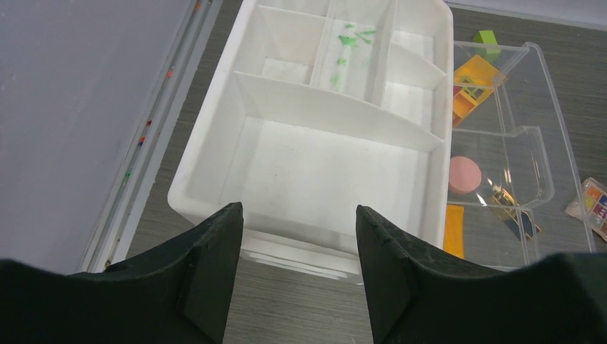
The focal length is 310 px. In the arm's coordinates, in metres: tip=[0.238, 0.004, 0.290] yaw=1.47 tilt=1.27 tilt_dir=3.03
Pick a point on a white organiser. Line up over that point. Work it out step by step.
White organiser: pixel (321, 136)
Where the gripper would land: (296, 239)
Error right in the image ≈ 0.020 m
Error up in the image ≈ 0.081 m
Image right, in the arm's axes = (cos(yaw), sin(yaw)) = (cos(1.47), sin(1.47)) = (0.101, 0.995)
Image up, in the arm's axes = (-sin(yaw), cos(yaw)) = (-0.995, 0.101)
Move = error right × image right + error up × image up = 0.020 × (0.101, 0.995) + 0.081 × (-0.995, 0.101) = (-0.079, 0.028) m
Target = tip + move = (0.238, 0.004) + (-0.079, 0.028) = (0.159, 0.032) m
Distance to move = √((-0.079)² + 0.028²) = 0.084 m
Lined up already (within 0.02 m)? 0.084 ≥ 0.02, so no
